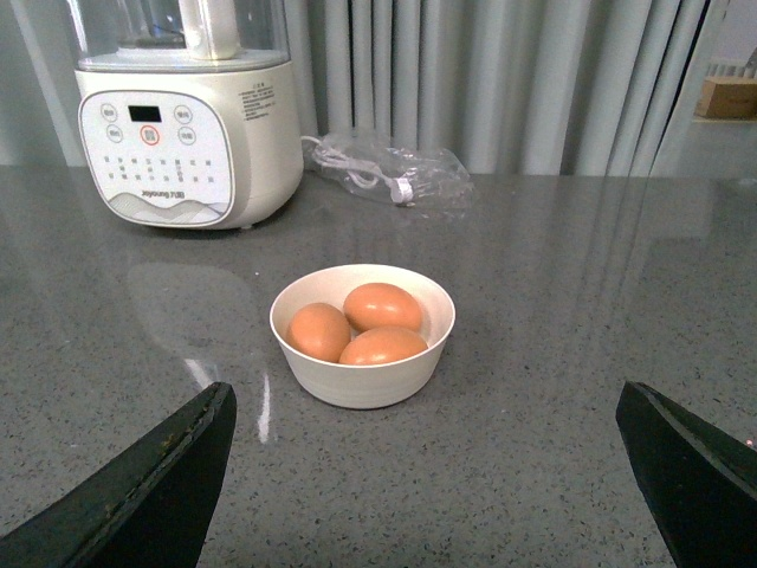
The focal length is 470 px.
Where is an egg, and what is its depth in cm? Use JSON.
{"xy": [385, 305], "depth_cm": 32.2}
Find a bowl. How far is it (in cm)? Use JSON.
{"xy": [363, 368], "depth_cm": 25.5}
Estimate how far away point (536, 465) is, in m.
0.25
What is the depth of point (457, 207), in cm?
59.1
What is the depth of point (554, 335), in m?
0.36
